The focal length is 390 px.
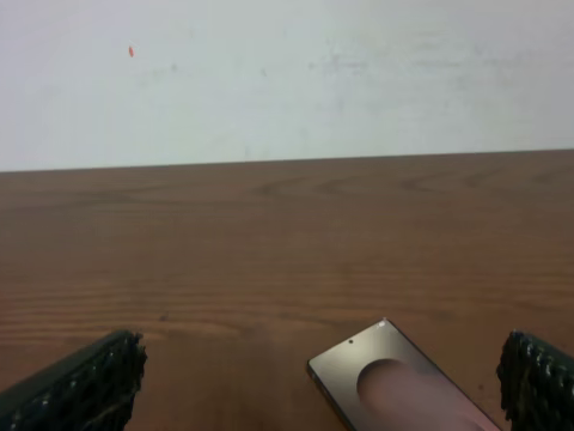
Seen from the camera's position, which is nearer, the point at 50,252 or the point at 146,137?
the point at 50,252

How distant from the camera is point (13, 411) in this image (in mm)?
64

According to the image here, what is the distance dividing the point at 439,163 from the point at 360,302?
0.332 m

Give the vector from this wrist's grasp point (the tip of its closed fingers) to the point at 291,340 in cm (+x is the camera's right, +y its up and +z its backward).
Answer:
(-0.5, -6.5, -21.3)

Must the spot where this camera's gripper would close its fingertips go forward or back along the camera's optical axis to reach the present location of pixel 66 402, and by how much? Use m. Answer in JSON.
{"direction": "back", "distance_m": 0.019}

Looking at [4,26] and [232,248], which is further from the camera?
[4,26]

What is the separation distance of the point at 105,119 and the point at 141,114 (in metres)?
0.051

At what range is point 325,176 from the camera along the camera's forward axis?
1.826 feet

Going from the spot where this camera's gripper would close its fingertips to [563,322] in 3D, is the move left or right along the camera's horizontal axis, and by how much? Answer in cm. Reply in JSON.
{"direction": "right", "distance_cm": 22.1}

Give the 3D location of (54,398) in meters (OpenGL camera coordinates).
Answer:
(-0.041, -0.032, -0.072)

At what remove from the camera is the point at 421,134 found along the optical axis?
59.2 cm

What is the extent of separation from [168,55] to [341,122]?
25.6 cm

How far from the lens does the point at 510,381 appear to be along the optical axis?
0.301 ft

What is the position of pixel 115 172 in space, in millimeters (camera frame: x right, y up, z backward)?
(-254, 63, -604)

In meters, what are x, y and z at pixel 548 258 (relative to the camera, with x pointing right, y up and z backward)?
(0.266, -0.043, -0.370)

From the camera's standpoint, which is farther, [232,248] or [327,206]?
[327,206]

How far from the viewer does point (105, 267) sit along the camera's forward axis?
0.404 meters

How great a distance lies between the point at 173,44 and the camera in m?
0.528

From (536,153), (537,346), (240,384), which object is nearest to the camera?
(537,346)

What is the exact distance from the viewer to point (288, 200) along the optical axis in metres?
0.503

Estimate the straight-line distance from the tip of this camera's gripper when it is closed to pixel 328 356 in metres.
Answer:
0.198

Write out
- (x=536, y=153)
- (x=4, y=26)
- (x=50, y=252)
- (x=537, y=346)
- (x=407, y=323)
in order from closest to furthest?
(x=537, y=346) → (x=407, y=323) → (x=50, y=252) → (x=4, y=26) → (x=536, y=153)

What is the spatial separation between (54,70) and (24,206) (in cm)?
18.5

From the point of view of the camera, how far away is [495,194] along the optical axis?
0.487 metres

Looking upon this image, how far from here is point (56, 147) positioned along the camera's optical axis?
1.966 feet

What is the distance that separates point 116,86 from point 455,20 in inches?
18.68

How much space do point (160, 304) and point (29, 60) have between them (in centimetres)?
40.7
